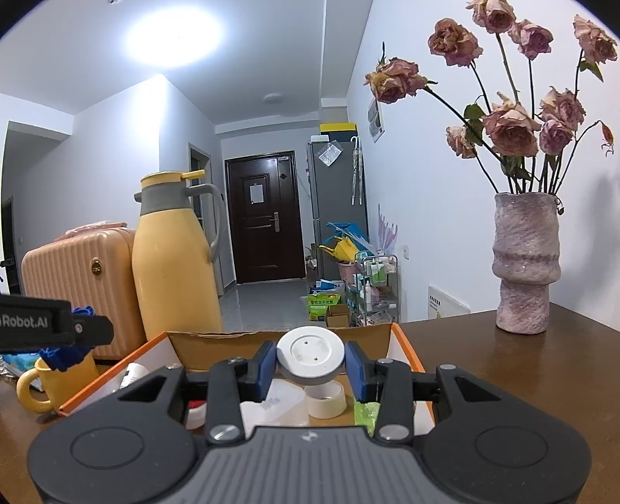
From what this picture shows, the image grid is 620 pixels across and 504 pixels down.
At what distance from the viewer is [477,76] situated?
282mm

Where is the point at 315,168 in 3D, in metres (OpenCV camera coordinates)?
(0.047, -1.156, 2.834)

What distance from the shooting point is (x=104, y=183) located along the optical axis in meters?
2.343

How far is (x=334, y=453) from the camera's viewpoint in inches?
1.96

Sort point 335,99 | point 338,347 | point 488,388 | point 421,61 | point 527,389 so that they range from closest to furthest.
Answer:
1. point 488,388
2. point 338,347
3. point 527,389
4. point 421,61
5. point 335,99

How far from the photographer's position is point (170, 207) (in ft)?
1.319

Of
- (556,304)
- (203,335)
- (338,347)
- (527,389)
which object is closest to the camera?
(338,347)

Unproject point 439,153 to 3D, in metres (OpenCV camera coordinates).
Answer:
(0.570, -0.564, 1.107)

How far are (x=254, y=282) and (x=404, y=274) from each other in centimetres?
335.7

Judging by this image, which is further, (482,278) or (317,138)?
(317,138)

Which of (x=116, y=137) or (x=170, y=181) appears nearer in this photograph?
(x=170, y=181)

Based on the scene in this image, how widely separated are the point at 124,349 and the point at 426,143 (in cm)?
142.7

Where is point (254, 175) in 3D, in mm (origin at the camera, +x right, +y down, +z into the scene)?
(-927, -1714, 4448)

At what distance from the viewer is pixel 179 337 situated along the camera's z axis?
0.386 meters

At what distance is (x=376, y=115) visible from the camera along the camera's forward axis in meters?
1.913

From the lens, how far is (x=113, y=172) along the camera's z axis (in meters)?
2.327

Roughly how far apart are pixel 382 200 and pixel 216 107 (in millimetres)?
2885

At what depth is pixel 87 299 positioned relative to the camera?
38.9 cm

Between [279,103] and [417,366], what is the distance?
4263mm

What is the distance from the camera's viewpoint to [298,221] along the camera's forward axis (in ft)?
14.923

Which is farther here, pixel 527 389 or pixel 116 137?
pixel 116 137

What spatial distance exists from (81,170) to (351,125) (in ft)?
10.199

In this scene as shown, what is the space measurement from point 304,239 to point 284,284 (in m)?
0.787
